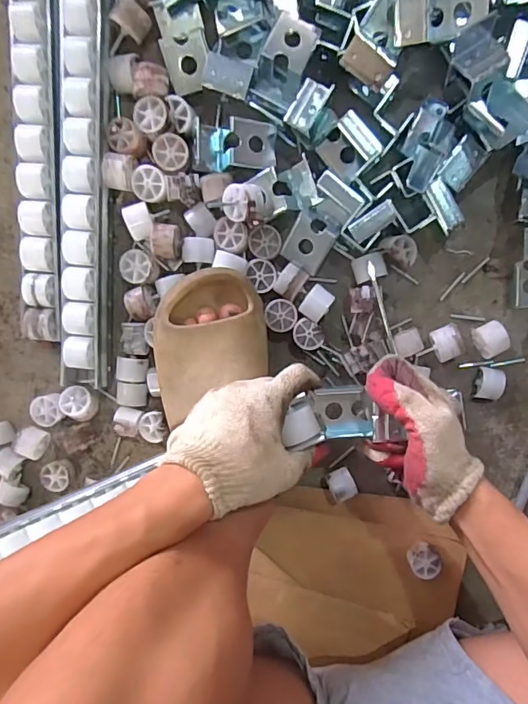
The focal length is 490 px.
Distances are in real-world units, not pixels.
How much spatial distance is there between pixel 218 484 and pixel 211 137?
37.5 cm

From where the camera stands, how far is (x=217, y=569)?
0.33 m

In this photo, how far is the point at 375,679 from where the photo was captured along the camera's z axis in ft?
1.40

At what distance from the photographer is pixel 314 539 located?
548mm

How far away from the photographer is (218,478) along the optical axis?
1.129 feet

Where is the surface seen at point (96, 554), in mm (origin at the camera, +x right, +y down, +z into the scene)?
(-104, 129, 305)

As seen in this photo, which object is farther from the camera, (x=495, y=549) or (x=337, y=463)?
(x=337, y=463)

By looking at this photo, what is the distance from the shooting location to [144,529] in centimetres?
31.8

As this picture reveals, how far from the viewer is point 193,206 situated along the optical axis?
0.54m

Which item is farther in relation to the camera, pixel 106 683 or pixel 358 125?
pixel 358 125

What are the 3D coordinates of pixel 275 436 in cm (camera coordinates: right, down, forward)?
(0.9, 6.7, 37.7)

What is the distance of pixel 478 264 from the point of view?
20.61 inches

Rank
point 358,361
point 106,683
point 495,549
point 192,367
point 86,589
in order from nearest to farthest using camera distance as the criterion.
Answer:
point 106,683 → point 86,589 → point 495,549 → point 192,367 → point 358,361

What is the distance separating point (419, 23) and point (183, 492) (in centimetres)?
45.8

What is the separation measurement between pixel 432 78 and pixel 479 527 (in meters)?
0.44

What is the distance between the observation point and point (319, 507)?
55.1 centimetres

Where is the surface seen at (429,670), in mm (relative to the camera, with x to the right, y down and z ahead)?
(160, 309, 437)

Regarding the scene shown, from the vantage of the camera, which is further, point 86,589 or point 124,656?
point 86,589

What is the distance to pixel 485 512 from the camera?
355 mm

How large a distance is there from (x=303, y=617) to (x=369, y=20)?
618 millimetres

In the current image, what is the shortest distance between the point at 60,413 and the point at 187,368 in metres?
0.19

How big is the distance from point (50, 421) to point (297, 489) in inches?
11.43

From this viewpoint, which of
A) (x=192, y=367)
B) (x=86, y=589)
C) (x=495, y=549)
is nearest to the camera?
(x=86, y=589)
